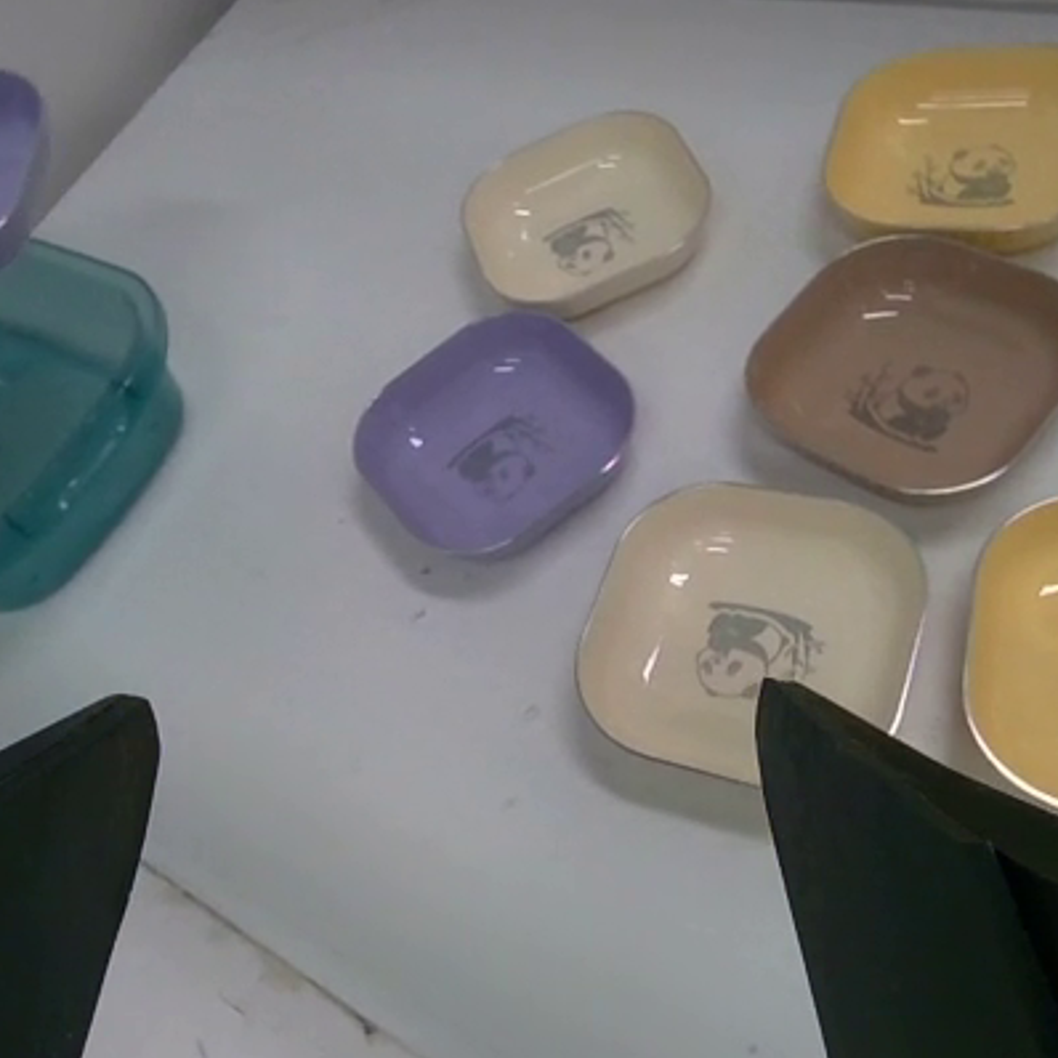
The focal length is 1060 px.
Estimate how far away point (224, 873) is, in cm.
52.3
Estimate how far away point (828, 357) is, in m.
0.552
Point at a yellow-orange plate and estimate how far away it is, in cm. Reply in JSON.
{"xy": [979, 144], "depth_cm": 59.4}
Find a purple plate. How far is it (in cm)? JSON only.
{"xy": [506, 423], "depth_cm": 60.6}
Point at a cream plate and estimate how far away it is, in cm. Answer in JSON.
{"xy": [737, 588], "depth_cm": 51.0}
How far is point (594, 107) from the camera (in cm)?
72.7
